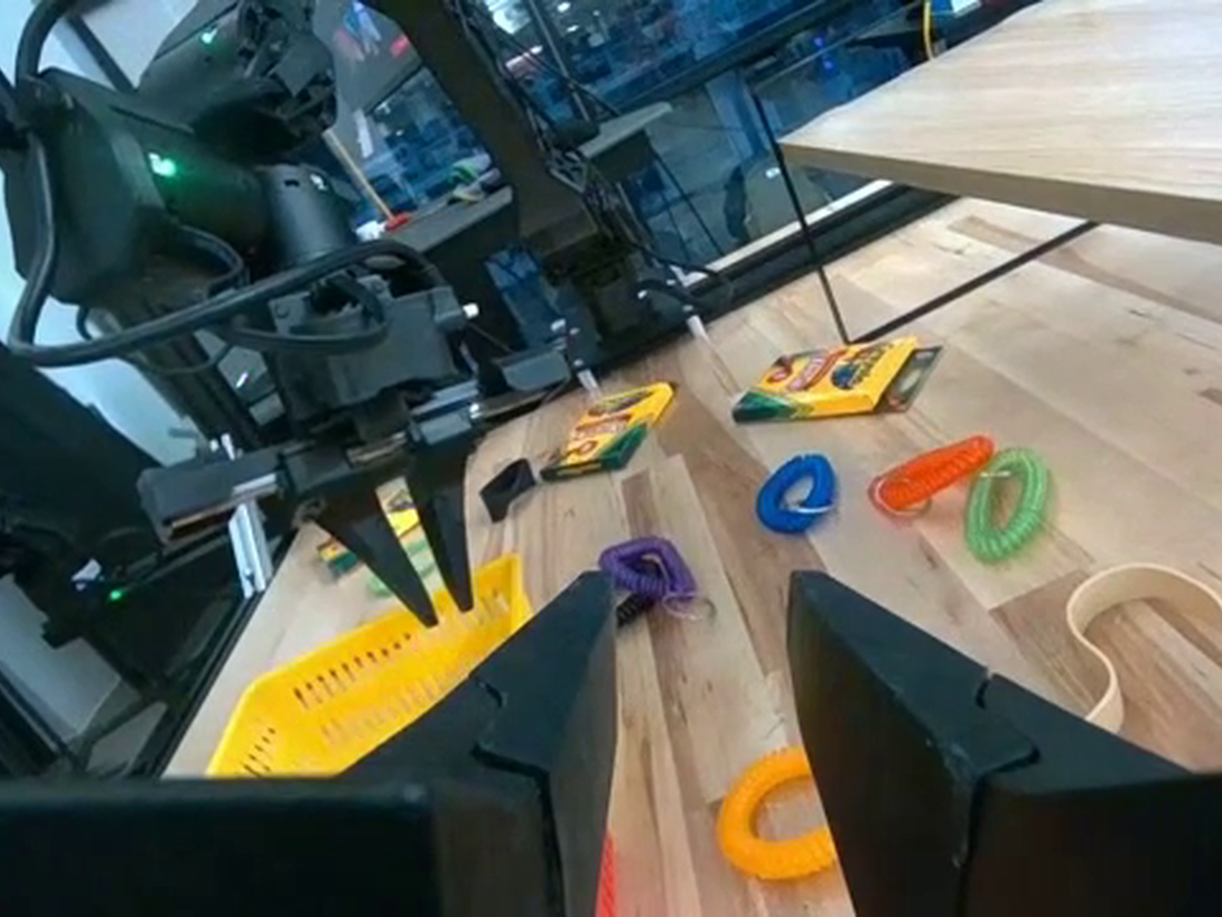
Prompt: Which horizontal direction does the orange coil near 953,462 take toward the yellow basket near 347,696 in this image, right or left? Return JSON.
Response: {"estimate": "left"}

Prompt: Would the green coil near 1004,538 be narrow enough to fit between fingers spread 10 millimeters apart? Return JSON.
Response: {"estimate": false}

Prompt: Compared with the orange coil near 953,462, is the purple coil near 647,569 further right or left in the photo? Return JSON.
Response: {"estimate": "left"}

